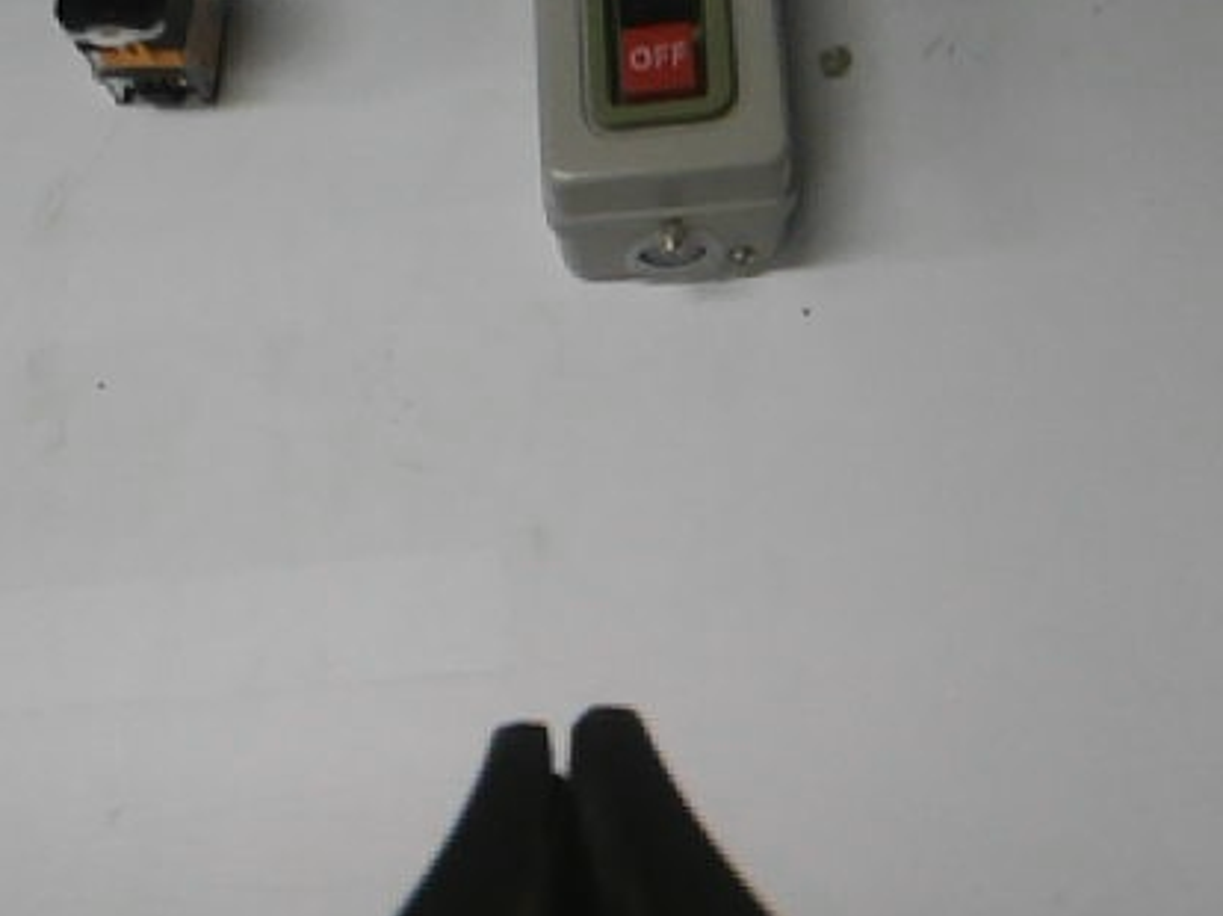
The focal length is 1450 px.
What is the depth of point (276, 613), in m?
0.352
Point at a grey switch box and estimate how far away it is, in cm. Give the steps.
Position in the image: (666, 149)
Edge pixels: (539, 62), (780, 42)
Span in the image = sqrt((780 - 539)**2 + (62 - 42)**2) = 242 px
Physical span ~ 5.7 cm
Distance from the camera = focal length * physical span / span in the image = 1450 * 5.7 / 242 = 34.2 cm
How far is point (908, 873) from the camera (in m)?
0.314
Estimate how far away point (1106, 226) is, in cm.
36.9
